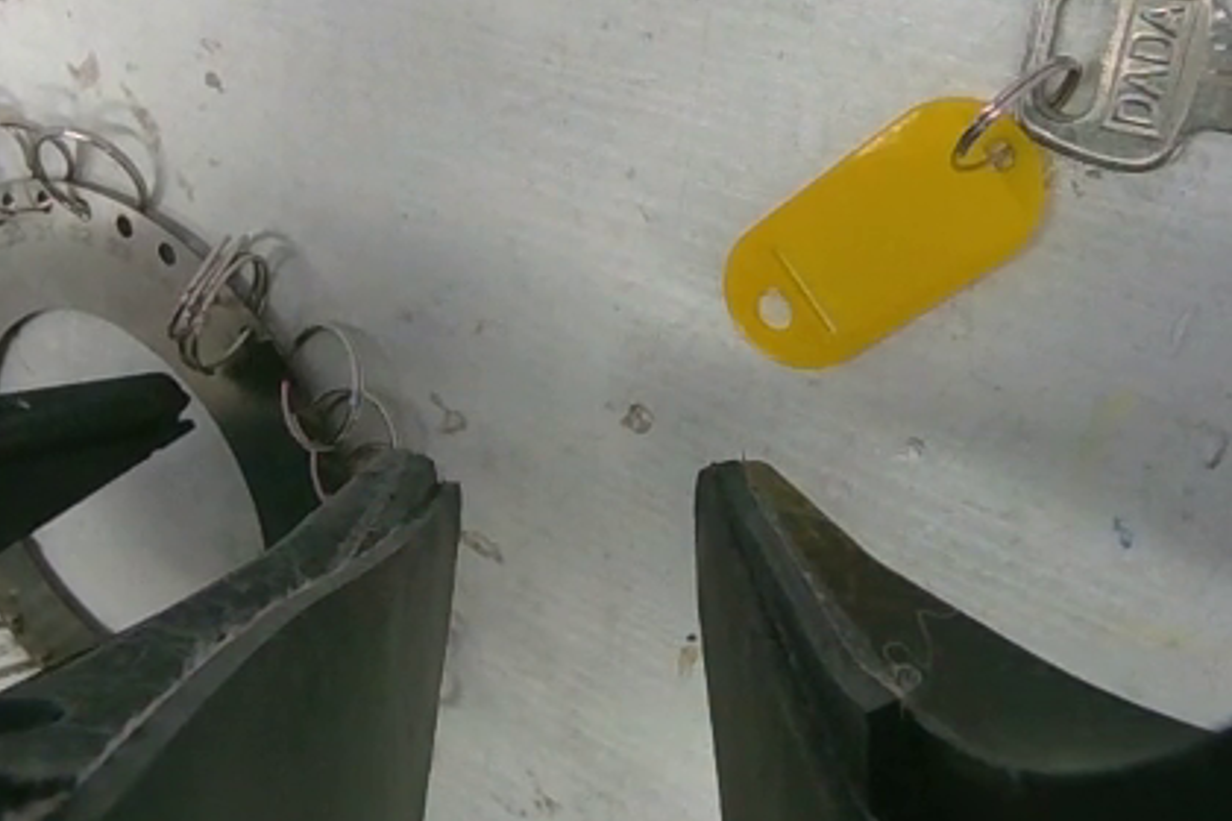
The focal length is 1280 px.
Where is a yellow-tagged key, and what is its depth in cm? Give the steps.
Location: (919, 215)
Edges: (741, 325), (1029, 139)
Apparent span = sqrt((1029 - 741)**2 + (325 - 139)**2) = 343 px
Actual span ~ 4.8 cm
Depth = focal length * actual span / apparent span = 1280 * 4.8 / 343 = 17.9 cm
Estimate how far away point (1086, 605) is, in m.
0.172
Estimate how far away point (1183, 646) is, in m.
0.167
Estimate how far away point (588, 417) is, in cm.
20.3
